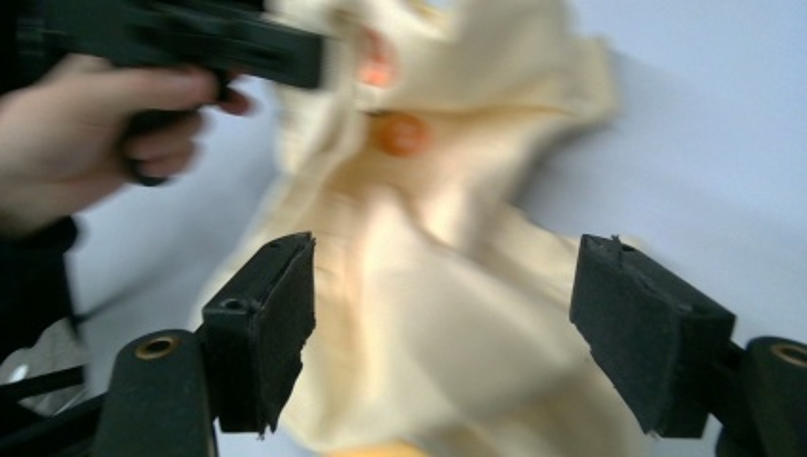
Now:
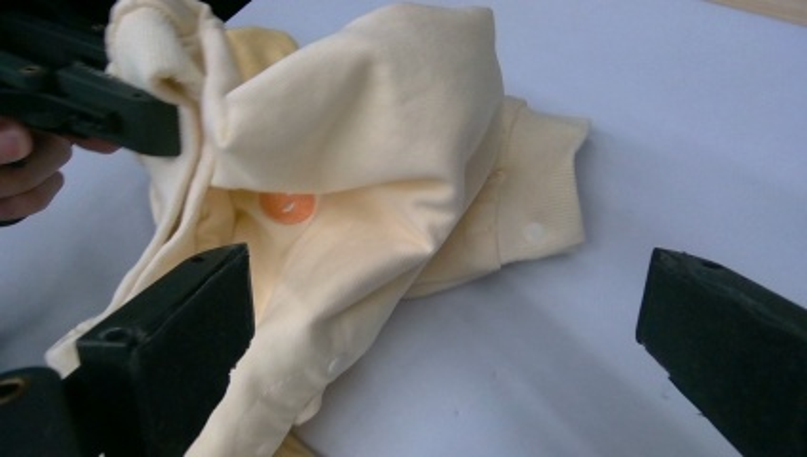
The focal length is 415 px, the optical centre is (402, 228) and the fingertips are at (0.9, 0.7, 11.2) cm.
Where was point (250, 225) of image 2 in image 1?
[367, 163]
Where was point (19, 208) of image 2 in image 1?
[173, 167]
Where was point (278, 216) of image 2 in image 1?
[395, 150]
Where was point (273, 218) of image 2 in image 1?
[389, 152]
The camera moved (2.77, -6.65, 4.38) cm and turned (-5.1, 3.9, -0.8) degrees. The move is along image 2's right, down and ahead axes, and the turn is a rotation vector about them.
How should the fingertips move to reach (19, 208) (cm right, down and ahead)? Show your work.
In image 1: (173, 167)
Lens distortion: small
Corrected for the turn = (173, 167) rotated by (5.1, -3.9, 0.8) degrees = (131, 122)
Parallax in x = 131 − 19 = 112 px
Pixels from centre = 131 − 402 = -271 px
Depth = (focal length × move right − pixels from centre × move ahead) / parallax = (415 × 2.77 − (-271) × 4.38) / 112 = (1149.55 − (-1186.98)) / 112 = 2336.53 / 112 = 20.9 cm
Right of the camera ≈ -19.5 cm
Down from the camera ≈ -1.0 cm
From the fingertips = (right, down, depth) − fingertips = (-19.5, -1.0, 20.9) − (0.9, 0.7, 11.2) = (-20.4, -1.7, 9.7) cm
Between the fingers? no
